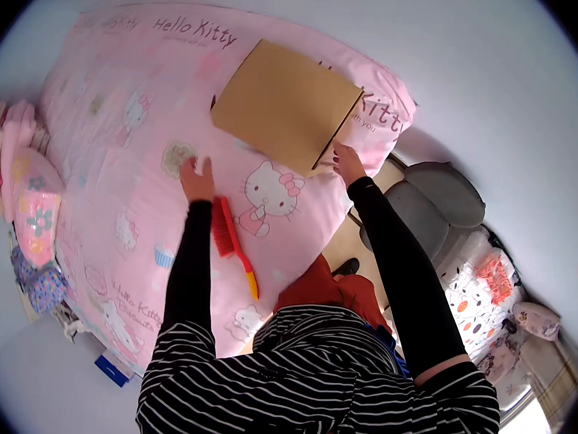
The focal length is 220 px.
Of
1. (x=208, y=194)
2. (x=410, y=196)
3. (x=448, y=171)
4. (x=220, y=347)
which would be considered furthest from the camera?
(x=410, y=196)

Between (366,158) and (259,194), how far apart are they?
0.321 m

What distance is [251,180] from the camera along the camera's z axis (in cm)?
63.0

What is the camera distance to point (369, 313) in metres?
0.556

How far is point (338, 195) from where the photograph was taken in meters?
0.617

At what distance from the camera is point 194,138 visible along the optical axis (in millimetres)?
605

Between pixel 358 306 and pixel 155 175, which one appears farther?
pixel 155 175

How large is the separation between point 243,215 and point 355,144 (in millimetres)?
383

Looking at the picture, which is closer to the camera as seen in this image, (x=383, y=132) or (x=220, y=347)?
(x=383, y=132)

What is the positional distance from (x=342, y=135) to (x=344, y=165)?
183 millimetres

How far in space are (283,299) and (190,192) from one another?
378mm

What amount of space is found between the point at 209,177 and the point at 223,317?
1.752 feet

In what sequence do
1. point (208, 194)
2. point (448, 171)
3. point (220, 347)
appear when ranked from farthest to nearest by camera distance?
1. point (220, 347)
2. point (448, 171)
3. point (208, 194)

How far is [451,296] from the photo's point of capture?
0.921 m

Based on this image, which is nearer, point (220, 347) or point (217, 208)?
point (217, 208)

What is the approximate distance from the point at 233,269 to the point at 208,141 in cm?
41.2

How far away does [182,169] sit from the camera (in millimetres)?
490

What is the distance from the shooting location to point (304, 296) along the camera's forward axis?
1.886 ft

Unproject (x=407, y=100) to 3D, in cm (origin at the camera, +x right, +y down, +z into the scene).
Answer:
(34.5, -34.2, 51.7)

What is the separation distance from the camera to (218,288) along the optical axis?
729mm

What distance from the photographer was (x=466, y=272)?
0.887 m

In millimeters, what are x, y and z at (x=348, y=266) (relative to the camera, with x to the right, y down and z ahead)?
(362, 302, 1301)

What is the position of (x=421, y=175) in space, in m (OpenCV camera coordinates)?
(0.522, -0.167, 0.754)
